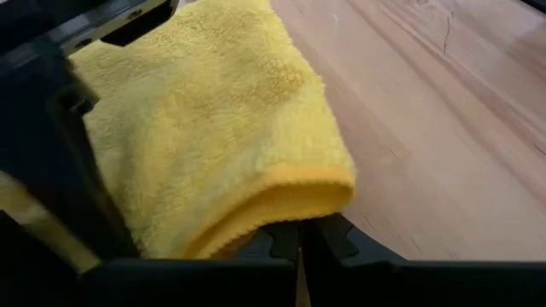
<question>To get the tool pointing straight at the yellow cloth @ x=224, y=159, which way do I go and by how much?</question>
<answer>Left by 1.2 inches; up by 0.7 inches.</answer>
